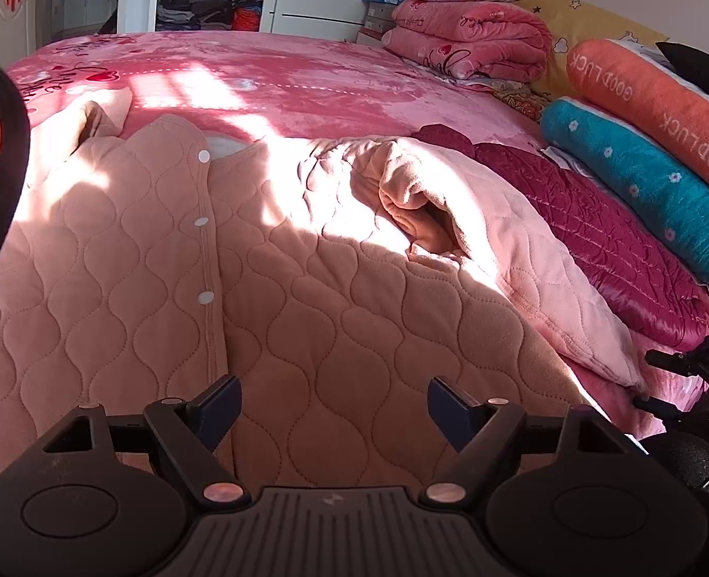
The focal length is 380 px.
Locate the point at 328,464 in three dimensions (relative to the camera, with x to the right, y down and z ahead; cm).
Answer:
(-1.3, 9.1, 18.3)

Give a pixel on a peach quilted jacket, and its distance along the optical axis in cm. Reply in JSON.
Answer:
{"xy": [307, 294], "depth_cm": 27.0}

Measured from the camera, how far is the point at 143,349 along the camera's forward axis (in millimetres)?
206

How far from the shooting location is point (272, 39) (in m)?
1.107

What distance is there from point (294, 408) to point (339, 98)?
621 millimetres

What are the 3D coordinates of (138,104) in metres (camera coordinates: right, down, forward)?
(-0.335, -0.291, 0.480)

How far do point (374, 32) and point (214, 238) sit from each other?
2.338 meters

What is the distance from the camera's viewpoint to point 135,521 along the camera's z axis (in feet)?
0.151

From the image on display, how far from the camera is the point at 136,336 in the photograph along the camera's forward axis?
211mm

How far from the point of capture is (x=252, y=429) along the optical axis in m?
0.187

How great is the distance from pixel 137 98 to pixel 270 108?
0.755ft

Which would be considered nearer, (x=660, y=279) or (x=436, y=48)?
(x=660, y=279)

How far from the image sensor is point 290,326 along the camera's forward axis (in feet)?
0.807

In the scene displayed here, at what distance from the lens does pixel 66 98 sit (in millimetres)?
467

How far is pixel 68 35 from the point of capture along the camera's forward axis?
7.905 ft

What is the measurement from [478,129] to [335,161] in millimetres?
511

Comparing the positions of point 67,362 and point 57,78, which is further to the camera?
point 57,78

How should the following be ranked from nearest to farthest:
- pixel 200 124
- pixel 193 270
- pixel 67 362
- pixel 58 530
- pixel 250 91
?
1. pixel 58 530
2. pixel 67 362
3. pixel 193 270
4. pixel 200 124
5. pixel 250 91
